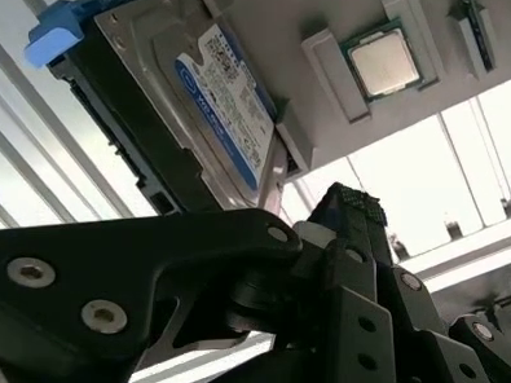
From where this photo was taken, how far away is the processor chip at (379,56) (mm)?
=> 282 millimeters
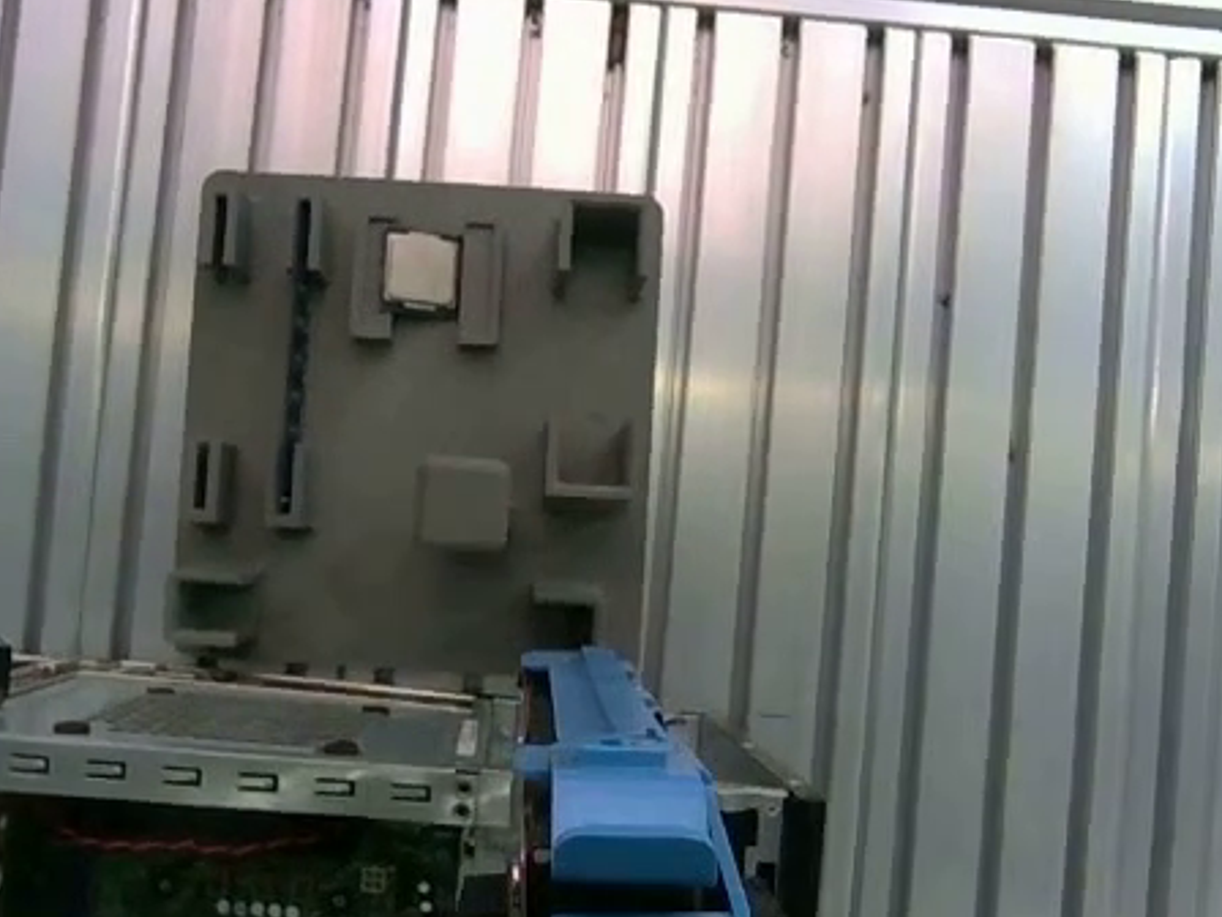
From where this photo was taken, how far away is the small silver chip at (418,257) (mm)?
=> 476 millimeters
